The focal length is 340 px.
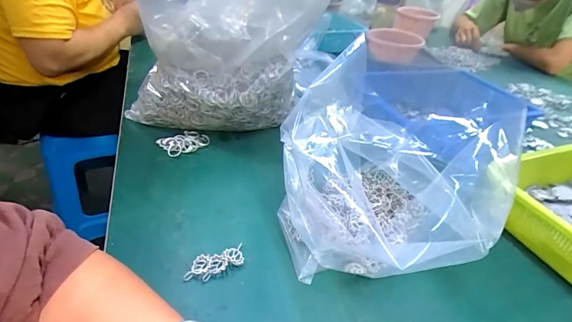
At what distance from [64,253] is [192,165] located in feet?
0.787

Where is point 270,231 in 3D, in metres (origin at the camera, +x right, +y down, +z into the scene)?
(-0.019, 0.083, 0.397)

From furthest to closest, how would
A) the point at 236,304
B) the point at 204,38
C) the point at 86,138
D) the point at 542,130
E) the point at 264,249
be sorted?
the point at 86,138, the point at 542,130, the point at 204,38, the point at 264,249, the point at 236,304

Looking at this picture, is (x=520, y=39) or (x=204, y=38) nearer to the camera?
(x=204, y=38)

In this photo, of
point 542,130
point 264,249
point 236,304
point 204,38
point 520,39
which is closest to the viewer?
point 236,304

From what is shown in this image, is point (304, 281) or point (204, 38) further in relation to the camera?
point (204, 38)

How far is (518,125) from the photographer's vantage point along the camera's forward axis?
0.943 ft

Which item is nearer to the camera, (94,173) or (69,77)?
(69,77)

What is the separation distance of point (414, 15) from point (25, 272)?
134.7 cm

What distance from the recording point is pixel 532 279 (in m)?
0.389

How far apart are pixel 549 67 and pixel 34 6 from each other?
134.3cm

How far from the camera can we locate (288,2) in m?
0.525

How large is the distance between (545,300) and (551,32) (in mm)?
1107

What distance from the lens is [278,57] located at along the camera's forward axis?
0.506m

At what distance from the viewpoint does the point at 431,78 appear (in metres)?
0.742

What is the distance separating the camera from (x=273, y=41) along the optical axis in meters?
0.471

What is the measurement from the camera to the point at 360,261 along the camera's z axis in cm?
35.8

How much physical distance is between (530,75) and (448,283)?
0.970 metres

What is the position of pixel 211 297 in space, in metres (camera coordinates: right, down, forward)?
(-0.073, 0.133, 0.328)

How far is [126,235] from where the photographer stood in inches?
14.71

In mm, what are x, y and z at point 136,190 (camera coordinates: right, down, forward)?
(-189, 38, 426)

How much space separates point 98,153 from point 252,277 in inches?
32.05

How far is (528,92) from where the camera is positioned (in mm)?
877
